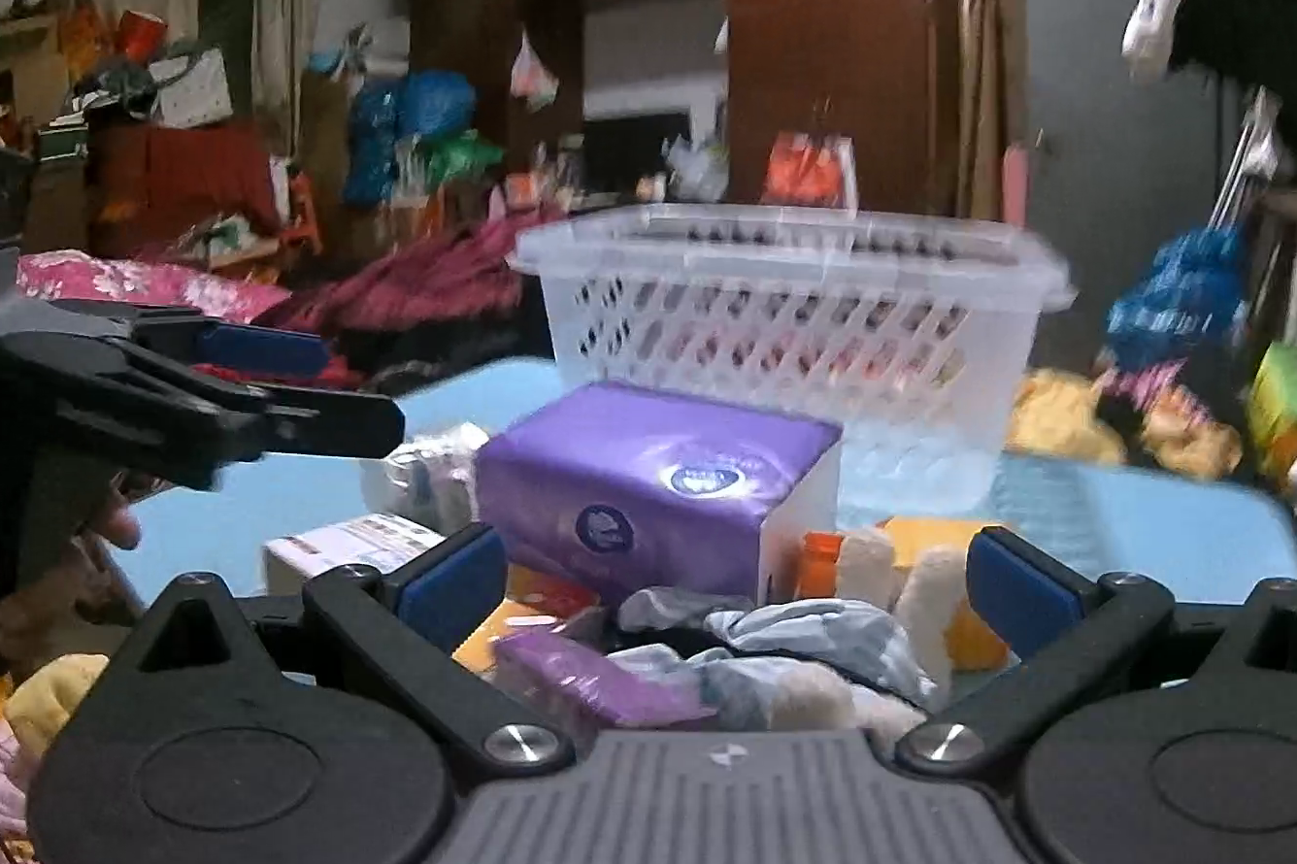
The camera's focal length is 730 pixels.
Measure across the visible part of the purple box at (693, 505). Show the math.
Real span ≈ 13.7 cm
Edges: (476, 471), (831, 528)
Span in pixels = √((831 - 476)² + (528 - 471)²) = 360 px
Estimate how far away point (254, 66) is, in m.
2.899
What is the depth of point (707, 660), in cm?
18.7
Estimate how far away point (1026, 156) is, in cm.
251.2
